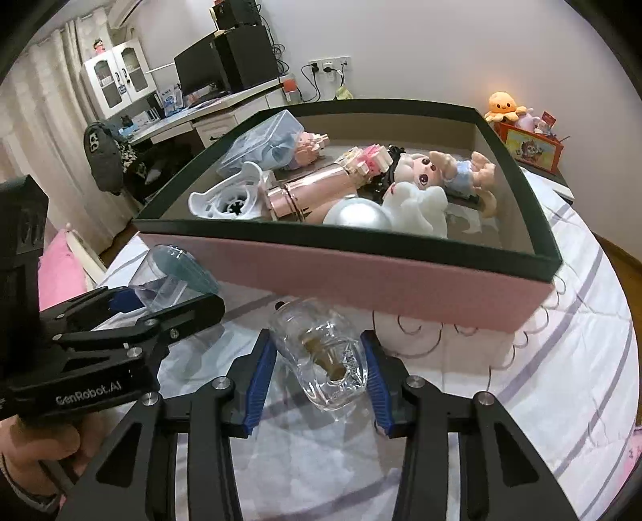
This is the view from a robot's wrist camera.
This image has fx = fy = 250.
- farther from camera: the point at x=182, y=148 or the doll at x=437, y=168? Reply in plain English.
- Of the point at x=182, y=148 and the doll at x=437, y=168, the one with the larger depth is the point at x=182, y=148.
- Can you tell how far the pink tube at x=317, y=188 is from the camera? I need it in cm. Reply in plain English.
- The range from the camera to the pink tube at x=317, y=188 is 14.2cm.
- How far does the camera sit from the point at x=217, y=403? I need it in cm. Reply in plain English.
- From the lens, the point at x=217, y=403 is about 6.4cm away.
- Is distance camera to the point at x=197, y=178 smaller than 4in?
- no
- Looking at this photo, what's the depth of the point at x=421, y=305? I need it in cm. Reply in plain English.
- The point at x=421, y=305 lies at roughly 11.1cm from the camera.
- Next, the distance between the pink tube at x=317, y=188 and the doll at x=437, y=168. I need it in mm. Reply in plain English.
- The estimated distance from the doll at x=437, y=168 to the pink tube at x=317, y=188 is 80mm.
